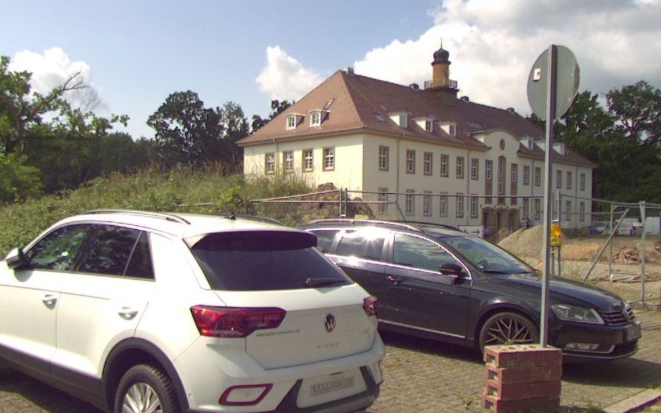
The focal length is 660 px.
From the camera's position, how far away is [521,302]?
7327 mm

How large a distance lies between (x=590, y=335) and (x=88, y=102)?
5914cm

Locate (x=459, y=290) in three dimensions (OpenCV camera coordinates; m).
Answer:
(1.41, 0.91, 7.72)

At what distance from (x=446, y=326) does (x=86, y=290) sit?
4.59 meters

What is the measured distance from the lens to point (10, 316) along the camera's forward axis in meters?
4.99

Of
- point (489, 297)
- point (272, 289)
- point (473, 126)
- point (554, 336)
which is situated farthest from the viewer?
point (473, 126)

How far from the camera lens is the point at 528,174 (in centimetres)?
8373

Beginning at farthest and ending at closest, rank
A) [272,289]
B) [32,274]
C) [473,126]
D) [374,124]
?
[473,126] > [374,124] > [32,274] > [272,289]

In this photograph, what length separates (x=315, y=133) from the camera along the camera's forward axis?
63193 millimetres

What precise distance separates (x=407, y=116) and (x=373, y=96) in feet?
13.9

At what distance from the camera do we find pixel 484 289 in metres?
7.65

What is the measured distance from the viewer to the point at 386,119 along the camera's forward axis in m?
64.8

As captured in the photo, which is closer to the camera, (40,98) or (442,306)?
(442,306)

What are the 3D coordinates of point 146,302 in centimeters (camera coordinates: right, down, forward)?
(-114, 57, 394)

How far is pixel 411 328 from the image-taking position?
803 centimetres

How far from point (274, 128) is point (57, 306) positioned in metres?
64.6

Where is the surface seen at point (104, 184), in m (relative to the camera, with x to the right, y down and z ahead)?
(-9.00, -0.85, 25.43)

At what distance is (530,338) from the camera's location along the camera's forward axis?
7.26 m

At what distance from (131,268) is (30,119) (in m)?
67.1

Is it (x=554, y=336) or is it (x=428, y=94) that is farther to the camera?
(x=428, y=94)

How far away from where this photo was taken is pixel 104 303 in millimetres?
4222

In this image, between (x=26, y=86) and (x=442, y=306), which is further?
(x=26, y=86)

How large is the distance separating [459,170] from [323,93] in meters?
16.2
